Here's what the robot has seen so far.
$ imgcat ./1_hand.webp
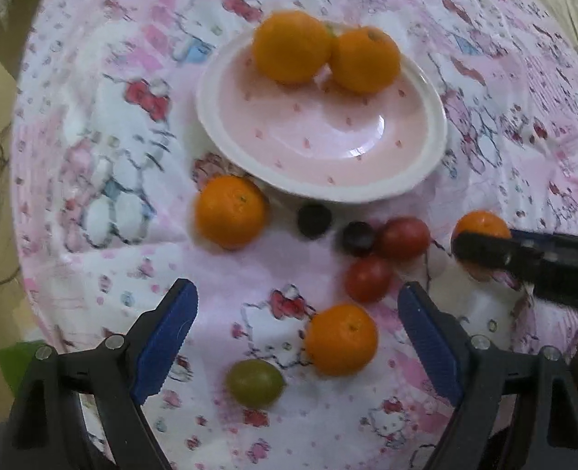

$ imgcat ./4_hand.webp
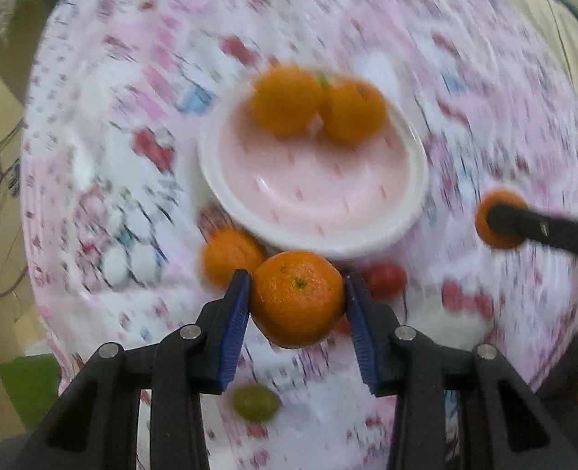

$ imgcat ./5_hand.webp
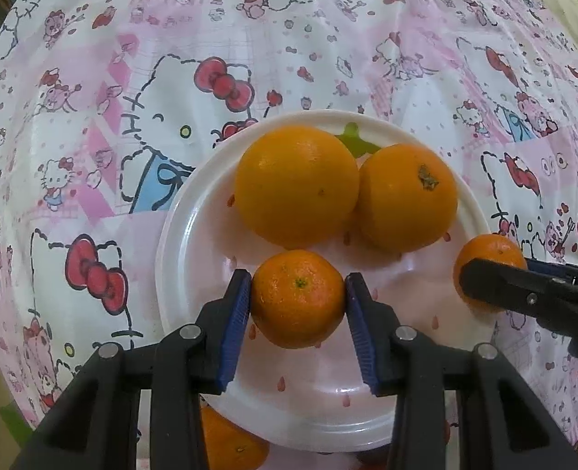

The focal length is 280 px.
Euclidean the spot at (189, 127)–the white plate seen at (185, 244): 8.1 centimeters.
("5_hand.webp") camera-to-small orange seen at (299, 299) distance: 10.5 centimeters.
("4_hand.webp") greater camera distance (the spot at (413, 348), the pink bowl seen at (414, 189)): The pink bowl seen at (414, 189).
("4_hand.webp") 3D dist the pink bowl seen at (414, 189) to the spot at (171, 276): 20.6 centimeters.
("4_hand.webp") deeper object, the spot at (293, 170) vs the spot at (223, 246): The spot at (293, 170).
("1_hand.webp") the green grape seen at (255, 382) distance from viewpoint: 13.5 centimeters.
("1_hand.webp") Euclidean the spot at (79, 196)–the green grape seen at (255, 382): 16.3 centimeters.
